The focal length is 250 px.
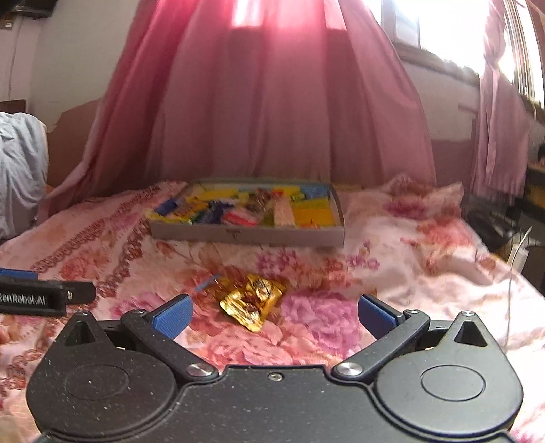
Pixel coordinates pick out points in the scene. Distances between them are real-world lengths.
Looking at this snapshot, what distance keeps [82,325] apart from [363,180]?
801 millimetres

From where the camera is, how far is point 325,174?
0.77 meters

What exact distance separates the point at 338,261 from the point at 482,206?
25.05 inches

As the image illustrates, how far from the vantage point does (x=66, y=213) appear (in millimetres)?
508

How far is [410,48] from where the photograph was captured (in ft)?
1.92

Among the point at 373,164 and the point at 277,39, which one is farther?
the point at 373,164

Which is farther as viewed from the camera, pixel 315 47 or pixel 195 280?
pixel 315 47

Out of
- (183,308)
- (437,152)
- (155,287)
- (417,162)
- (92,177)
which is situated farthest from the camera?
(437,152)

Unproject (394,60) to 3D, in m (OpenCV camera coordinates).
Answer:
(0.297, -0.439, 0.477)

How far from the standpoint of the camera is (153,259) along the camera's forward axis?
42.1cm

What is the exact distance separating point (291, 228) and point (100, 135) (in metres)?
0.58

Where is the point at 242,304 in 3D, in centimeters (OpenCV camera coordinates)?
(-4.7, 9.8, 34.7)

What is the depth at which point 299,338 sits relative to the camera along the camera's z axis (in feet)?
1.01

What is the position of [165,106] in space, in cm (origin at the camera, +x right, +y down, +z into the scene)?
(-32.2, -37.1, 62.2)

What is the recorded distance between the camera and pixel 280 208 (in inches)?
18.85

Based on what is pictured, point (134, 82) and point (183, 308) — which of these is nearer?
point (183, 308)

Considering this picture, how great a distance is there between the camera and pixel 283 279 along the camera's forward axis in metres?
0.41

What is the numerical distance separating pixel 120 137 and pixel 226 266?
0.56 meters

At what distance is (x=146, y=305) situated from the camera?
0.33 m

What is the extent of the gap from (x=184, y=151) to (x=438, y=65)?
2.966 feet

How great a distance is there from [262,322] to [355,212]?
298mm

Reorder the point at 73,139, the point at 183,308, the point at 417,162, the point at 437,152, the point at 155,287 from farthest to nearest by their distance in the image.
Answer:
the point at 73,139, the point at 437,152, the point at 417,162, the point at 155,287, the point at 183,308

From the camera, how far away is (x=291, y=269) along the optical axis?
40.5 cm
